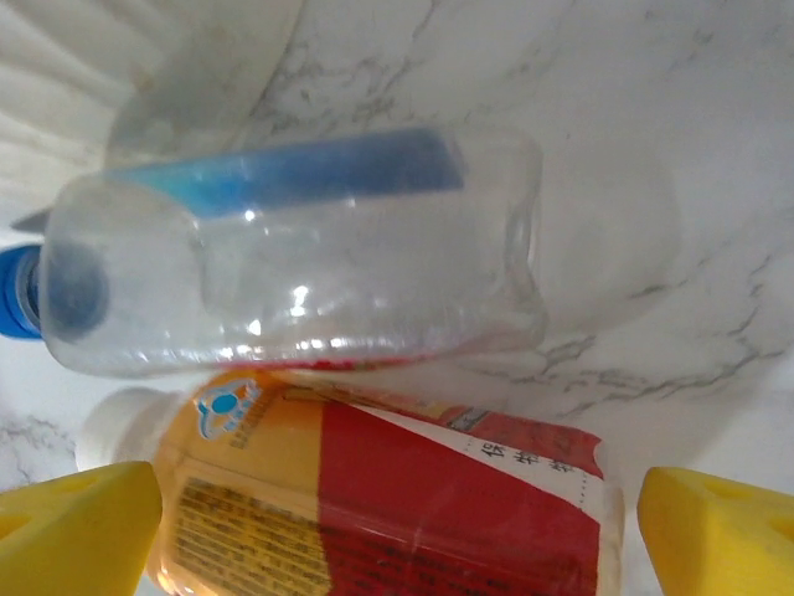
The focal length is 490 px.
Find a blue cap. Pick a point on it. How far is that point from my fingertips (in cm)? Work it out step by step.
Where the fingertips would meet: pixel (399, 490), depth ≈ 9.3 cm
Blue cap: pixel (17, 261), depth ≈ 14.1 cm
Forward = object depth - fingertip depth = 14.1 - 9.3 = 4.8 cm
Right of the fingertips ≈ -11.1 cm
Down from the fingertips ≈ -4.8 cm
Straight-line distance = sqrt(forward^2 + right^2 + down^2) = sqrt(4.8^2 + (-11.1)^2 + (-4.8)^2) = 13.0 cm
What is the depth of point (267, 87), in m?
0.164
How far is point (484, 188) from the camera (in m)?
0.141
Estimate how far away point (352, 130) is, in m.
0.154
